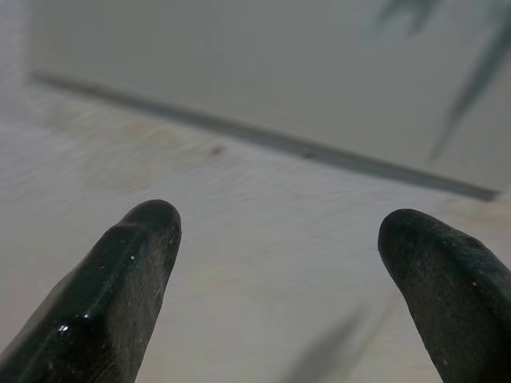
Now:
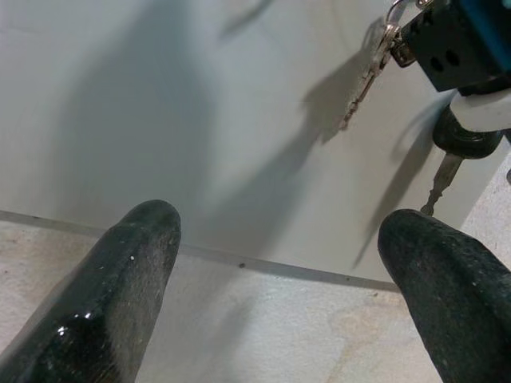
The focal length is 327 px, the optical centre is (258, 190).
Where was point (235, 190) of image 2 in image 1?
[305, 56]
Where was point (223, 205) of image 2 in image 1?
[292, 76]
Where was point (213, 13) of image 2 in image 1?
out of view
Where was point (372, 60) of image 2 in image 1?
out of view
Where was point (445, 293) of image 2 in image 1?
on the gripper
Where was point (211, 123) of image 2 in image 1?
out of view
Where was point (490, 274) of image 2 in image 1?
on the gripper
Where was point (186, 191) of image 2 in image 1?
[251, 55]
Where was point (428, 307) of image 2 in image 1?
on the gripper
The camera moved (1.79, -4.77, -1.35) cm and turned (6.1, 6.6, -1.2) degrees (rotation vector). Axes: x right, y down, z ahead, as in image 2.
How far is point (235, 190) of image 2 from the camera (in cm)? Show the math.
Match in image 1: (305, 56)
Lens distortion: small
With the camera's turn undone = (305, 56) rotated by (-6.1, -6.6, 1.2) degrees = (268, 97)
Disparity in y = 97 - 190 = -93 px
Pixels from centre = 97 - 190 = -93 px
Depth = (focal length * move down - pixels from centre * move ahead) / disparity = (327 * (-4.77) - (-93) * (-1.35)) / (-93) = (-1559.79 - 125.55) / (-93) = -1685.34 / (-93) = 18.1 cm
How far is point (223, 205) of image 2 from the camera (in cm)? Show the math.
Match in image 1: (292, 76)
Lens distortion: small
With the camera's turn undone = (292, 76) rotated by (-6.1, -6.6, 1.2) degrees = (256, 115)
Disparity in y = 115 - 205 = -90 px
Pixels from centre = 115 - 190 = -75 px
Depth = (focal length * move down - pixels from centre * move ahead) / disparity = (327 * (-4.77) - (-75) * (-1.35)) / (-90) = (-1559.79 - 101.25) / (-90) = -1661.04 / (-90) = 18.5 cm
